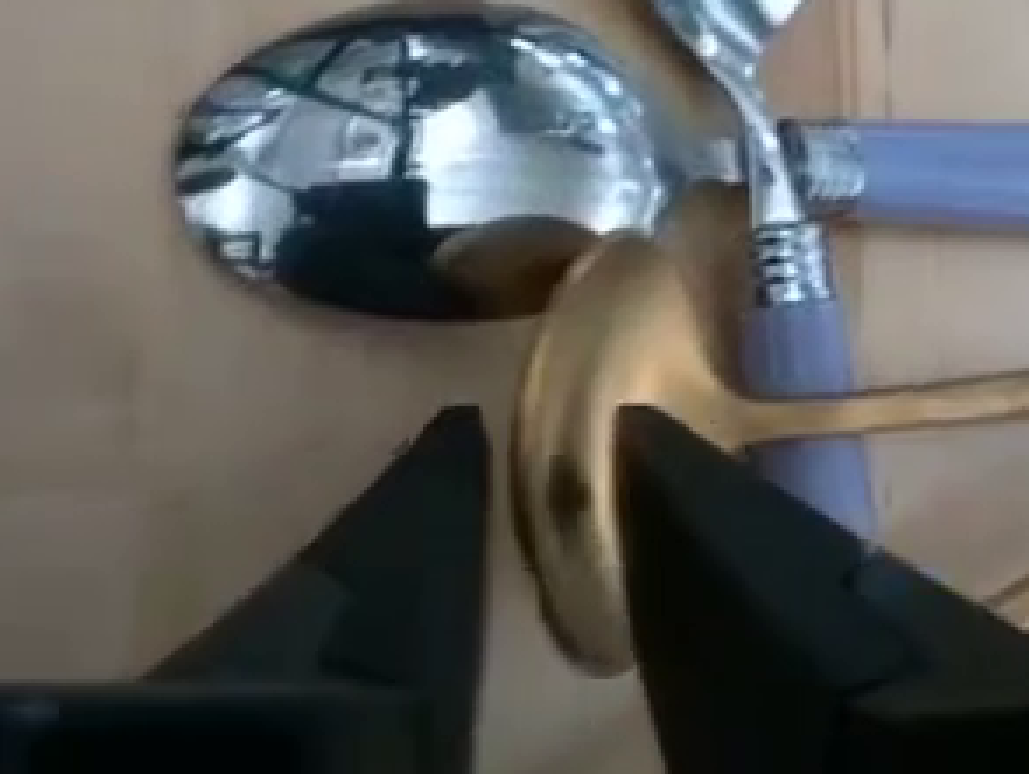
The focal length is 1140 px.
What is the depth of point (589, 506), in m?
0.099
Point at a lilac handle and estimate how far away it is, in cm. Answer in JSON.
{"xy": [999, 176], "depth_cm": 15.5}
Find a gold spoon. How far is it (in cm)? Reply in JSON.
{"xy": [617, 355], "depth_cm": 10.6}
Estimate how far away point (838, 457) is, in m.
0.132
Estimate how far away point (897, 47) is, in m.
0.162
